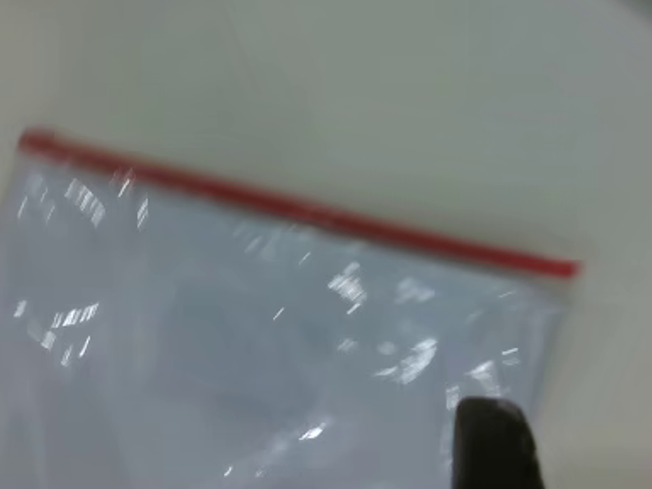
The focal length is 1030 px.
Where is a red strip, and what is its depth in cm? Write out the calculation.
Pixel: (38, 143)
Edge pixels: (21, 139), (575, 276)
Span in the image = √((575 - 21)² + (276 - 139)²) = 571 px
Real span ≈ 32.3 cm
Depth = focal length × real span / span in the image = 1030 × 32.3 / 571 = 58.3 cm
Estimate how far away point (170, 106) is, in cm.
59.8
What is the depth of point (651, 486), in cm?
50.9
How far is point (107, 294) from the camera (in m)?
0.574
